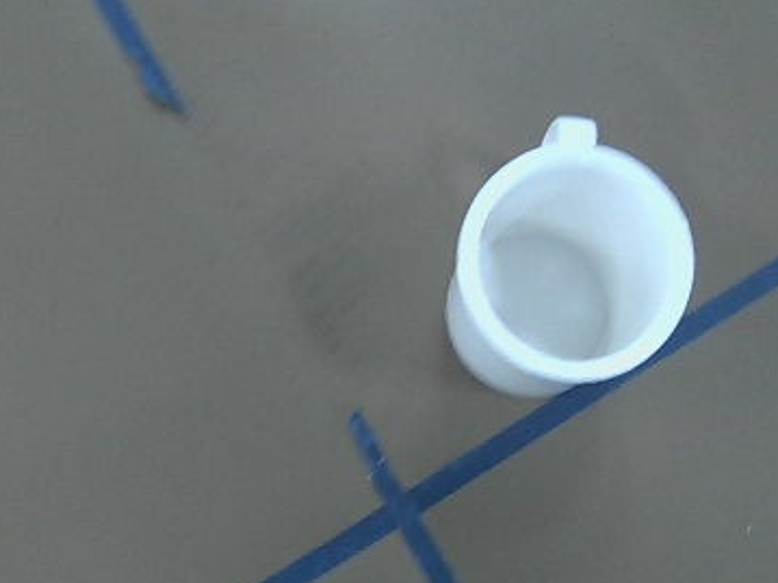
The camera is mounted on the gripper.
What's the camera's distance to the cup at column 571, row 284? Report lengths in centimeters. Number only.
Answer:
38.3
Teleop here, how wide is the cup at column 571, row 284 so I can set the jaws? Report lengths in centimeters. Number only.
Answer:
9.5
